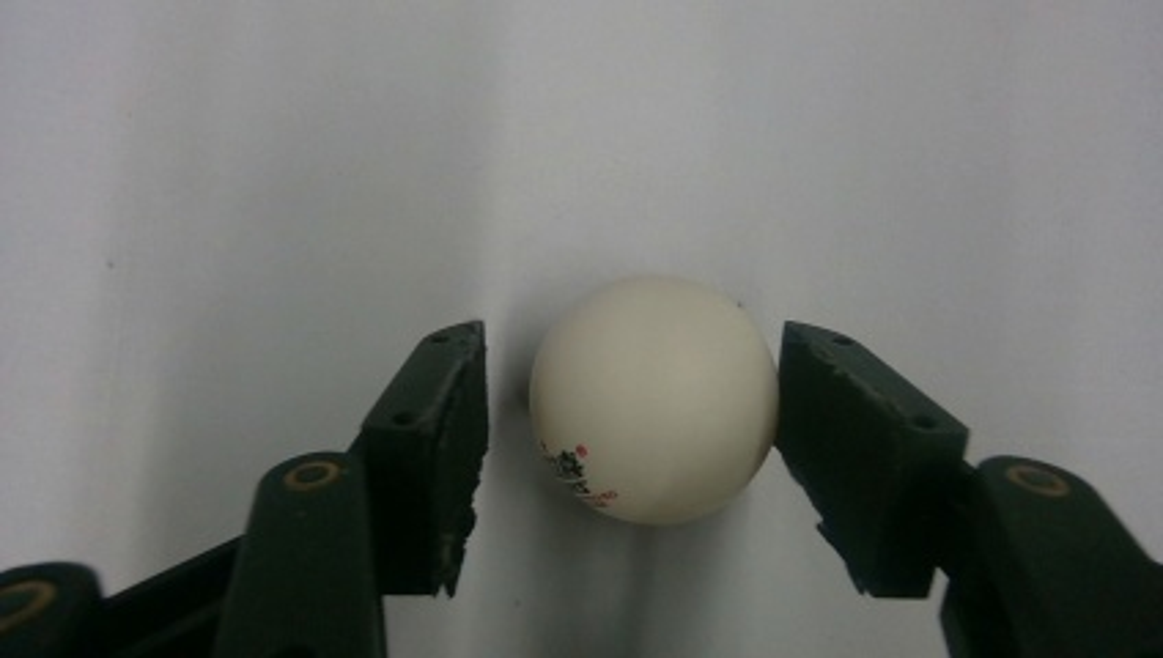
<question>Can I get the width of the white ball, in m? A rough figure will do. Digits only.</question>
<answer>0.04</answer>
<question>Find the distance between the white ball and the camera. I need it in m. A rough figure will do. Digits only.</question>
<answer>0.08</answer>
